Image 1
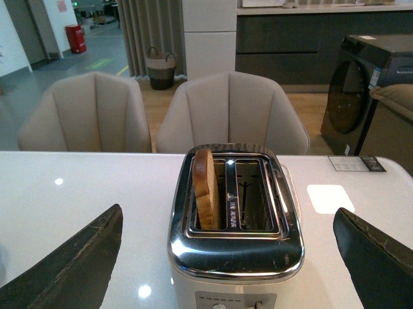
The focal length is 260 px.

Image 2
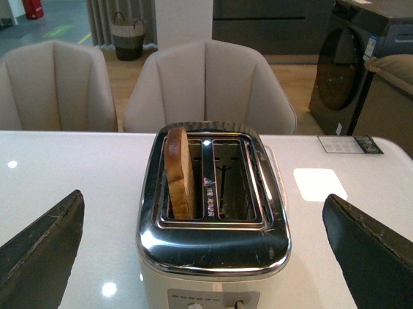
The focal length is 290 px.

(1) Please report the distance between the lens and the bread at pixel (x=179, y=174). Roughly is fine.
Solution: 0.31 metres
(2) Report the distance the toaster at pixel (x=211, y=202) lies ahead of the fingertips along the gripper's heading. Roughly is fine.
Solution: 0.16 metres
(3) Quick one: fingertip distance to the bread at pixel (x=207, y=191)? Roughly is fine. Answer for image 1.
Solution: 0.21 metres
